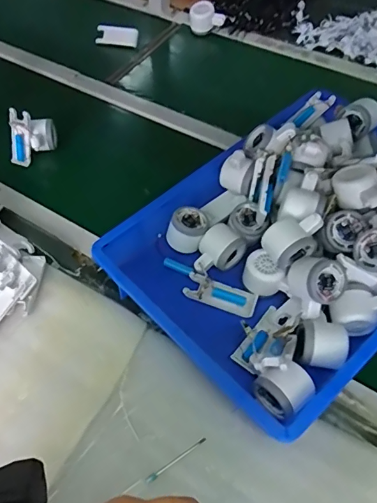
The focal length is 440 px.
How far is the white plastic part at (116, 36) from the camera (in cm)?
106.9
